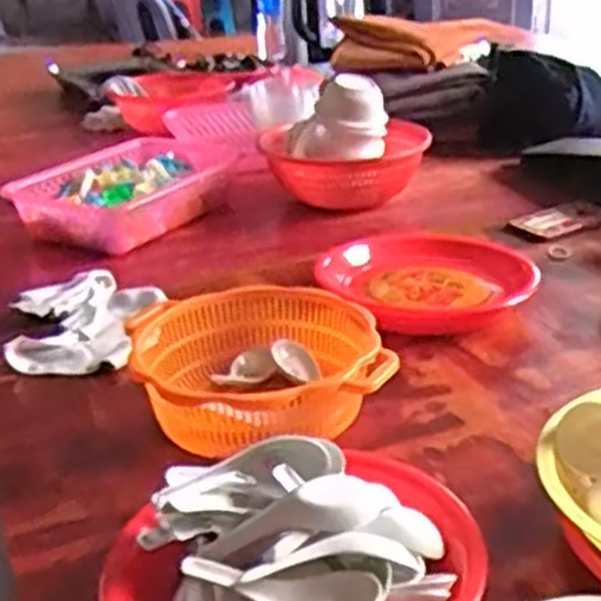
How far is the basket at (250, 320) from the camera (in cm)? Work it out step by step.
Opposite edges: (148, 403), (400, 360)
Actual span ≈ 24.0 cm
Span in the image = √((400 - 148)² + (403 - 360)²) = 256 px
Focal length ≈ 930 px
Depth = focal length · actual span / span in the image = 930 · 24.0 / 256 = 87.2 cm
